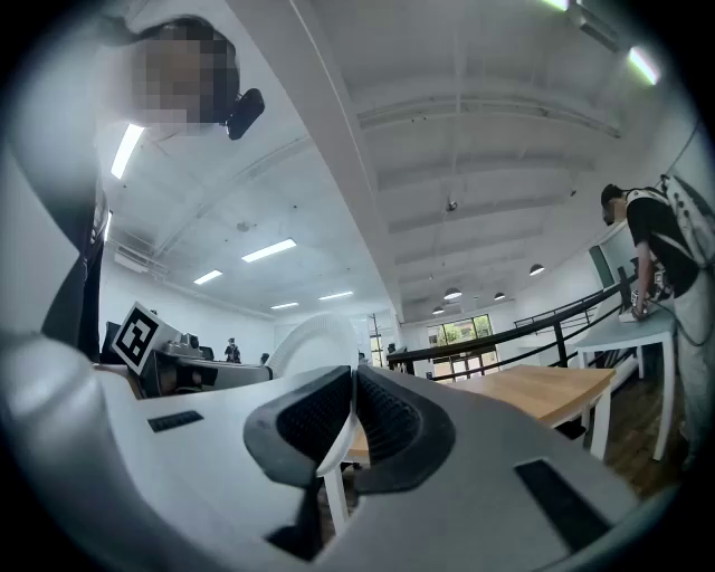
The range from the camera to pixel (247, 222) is 303cm.
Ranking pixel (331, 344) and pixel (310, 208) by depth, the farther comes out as pixel (310, 208).
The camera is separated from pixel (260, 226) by 322cm.
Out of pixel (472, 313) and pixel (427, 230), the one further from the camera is pixel (472, 313).
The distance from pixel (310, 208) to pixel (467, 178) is 292cm.
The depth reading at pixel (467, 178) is 233cm.
